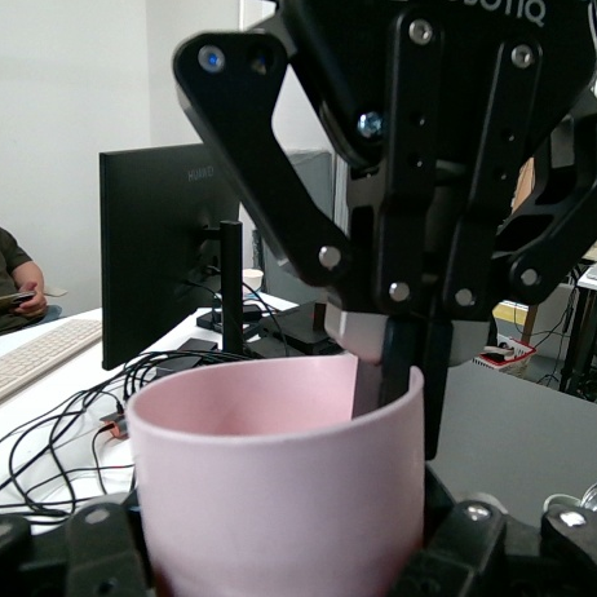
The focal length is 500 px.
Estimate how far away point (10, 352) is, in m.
1.04
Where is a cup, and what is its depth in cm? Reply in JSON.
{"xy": [273, 494], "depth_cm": 8.9}
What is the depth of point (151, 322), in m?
0.83
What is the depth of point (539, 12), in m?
0.13
